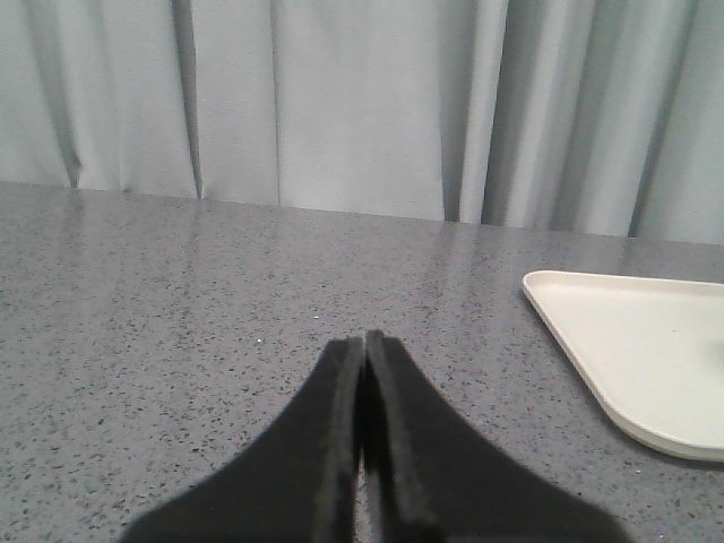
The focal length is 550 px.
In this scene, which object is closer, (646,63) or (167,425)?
(167,425)

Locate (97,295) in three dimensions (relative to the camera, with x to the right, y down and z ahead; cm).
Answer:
(-17.9, 3.3, 37.7)

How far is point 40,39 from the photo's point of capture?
580 mm

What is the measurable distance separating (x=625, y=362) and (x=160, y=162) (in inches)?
19.73

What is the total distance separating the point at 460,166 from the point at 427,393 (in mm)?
569

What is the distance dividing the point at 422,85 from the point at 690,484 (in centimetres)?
44.8

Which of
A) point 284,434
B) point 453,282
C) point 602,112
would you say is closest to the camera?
point 284,434

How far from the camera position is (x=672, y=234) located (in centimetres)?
67.3

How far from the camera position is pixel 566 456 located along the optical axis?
0.857 ft

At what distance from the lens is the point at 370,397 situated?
9.9cm

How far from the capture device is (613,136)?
24.52 inches

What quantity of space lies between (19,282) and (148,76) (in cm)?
28.3

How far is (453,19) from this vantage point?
0.588m

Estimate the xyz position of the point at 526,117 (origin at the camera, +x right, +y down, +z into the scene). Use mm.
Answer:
(183, -145, 624)

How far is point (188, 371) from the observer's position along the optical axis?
0.299 meters

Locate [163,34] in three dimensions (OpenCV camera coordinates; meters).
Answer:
(-0.204, -0.217, 0.573)

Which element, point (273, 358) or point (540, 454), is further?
point (273, 358)

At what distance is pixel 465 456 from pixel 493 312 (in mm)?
349

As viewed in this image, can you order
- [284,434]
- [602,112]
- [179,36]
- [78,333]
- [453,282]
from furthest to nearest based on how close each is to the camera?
[602,112] → [179,36] → [453,282] → [78,333] → [284,434]

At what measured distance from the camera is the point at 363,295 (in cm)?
41.7

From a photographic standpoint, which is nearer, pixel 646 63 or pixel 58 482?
pixel 58 482

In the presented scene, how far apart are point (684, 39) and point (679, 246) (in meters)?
0.227

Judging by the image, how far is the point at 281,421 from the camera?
0.080 meters
